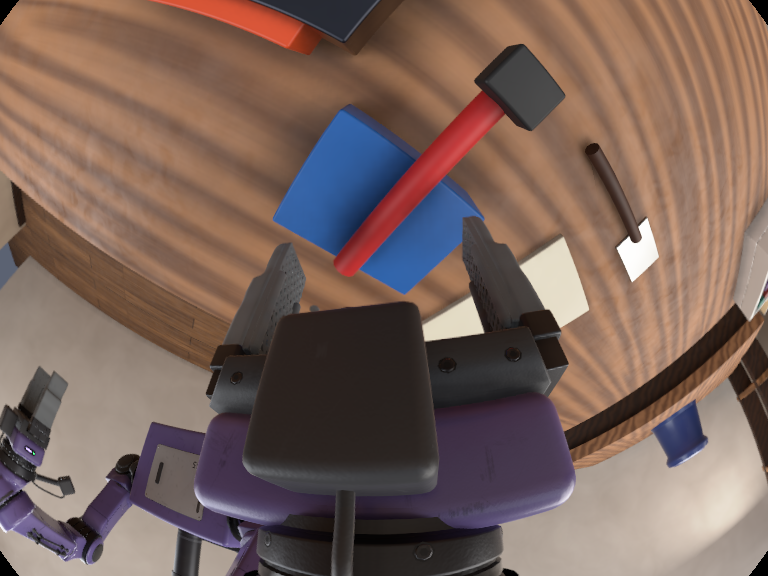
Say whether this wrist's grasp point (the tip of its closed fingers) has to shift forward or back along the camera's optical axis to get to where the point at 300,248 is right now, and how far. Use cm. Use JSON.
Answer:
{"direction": "forward", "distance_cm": 9.9}

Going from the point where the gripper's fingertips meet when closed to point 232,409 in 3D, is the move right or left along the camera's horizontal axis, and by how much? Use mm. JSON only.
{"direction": "left", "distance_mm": 39}

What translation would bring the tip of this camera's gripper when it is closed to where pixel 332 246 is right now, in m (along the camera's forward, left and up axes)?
(0.039, 0.034, 0.008)

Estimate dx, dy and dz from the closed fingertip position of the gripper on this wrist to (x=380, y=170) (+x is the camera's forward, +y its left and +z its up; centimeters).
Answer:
(0.3, -0.1, 4.9)

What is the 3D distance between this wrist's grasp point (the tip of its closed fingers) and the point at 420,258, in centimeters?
5.6

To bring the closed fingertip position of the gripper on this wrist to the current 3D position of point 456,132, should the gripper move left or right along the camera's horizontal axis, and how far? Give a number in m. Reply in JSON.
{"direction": "right", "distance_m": 0.040}

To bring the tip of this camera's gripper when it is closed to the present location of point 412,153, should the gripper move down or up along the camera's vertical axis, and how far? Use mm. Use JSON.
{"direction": "up", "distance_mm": 66}

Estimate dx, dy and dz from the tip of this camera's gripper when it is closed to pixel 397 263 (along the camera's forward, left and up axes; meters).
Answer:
(0.050, -0.013, -0.004)

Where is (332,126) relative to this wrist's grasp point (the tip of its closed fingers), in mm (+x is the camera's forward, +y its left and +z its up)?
(-16, 26, 71)

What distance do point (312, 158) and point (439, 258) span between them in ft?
0.372

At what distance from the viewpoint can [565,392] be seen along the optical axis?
50.2 cm

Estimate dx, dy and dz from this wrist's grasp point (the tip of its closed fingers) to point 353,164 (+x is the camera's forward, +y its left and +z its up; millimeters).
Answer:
(0, 15, 52)

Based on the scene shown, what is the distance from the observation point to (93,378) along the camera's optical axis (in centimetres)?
124.7

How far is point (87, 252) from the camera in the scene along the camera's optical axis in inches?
45.96

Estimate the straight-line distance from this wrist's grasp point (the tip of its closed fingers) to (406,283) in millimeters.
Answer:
69

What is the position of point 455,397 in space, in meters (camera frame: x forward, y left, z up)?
(0.061, -0.017, -0.026)

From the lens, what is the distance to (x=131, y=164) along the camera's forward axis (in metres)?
0.177

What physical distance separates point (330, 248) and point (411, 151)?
89mm

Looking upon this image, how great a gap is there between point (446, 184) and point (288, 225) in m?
0.110

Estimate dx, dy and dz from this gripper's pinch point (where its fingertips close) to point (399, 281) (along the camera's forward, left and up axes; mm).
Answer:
(62, -15, -17)
